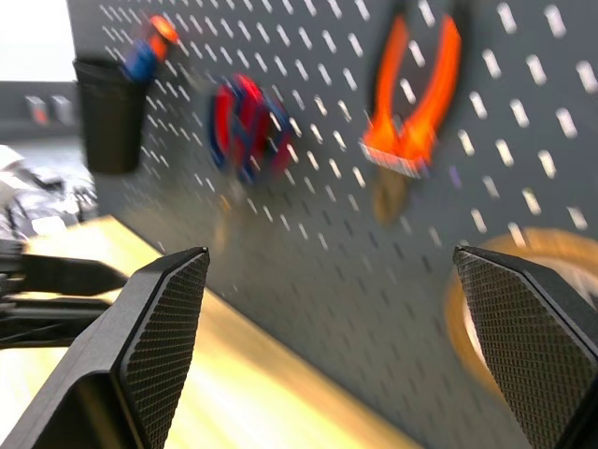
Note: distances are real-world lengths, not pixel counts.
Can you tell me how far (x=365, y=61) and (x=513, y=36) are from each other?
0.090 meters

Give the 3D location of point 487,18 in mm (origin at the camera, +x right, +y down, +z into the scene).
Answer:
(105, -111, 198)

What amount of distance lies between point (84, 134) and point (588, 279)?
44.8 centimetres

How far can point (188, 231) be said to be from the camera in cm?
50.2

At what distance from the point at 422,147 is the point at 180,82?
0.921 ft

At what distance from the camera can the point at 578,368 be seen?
6.1 cm

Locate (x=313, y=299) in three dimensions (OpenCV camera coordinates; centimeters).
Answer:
(2.0, 7.8, 37.7)

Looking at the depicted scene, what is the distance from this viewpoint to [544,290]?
0.238 ft

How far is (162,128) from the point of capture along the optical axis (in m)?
0.453

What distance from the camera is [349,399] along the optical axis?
0.383 metres

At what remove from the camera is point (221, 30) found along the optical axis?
33.3cm

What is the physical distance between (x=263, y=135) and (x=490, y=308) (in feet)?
0.823

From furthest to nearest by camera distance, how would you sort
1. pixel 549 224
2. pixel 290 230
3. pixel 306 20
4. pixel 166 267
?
pixel 290 230, pixel 306 20, pixel 549 224, pixel 166 267

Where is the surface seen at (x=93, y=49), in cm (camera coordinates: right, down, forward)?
(-27.9, -24.4, 51.1)

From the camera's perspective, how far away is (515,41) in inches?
7.58

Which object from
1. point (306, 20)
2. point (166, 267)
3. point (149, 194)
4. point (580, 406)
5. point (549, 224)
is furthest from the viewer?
point (149, 194)

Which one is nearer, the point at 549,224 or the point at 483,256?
the point at 483,256

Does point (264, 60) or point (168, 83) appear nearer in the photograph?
point (264, 60)

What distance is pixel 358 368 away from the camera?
37.0 cm

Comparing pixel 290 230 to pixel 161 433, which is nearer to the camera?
pixel 161 433

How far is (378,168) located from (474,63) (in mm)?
91

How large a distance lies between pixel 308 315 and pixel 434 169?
0.699 ft

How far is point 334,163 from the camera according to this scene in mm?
296
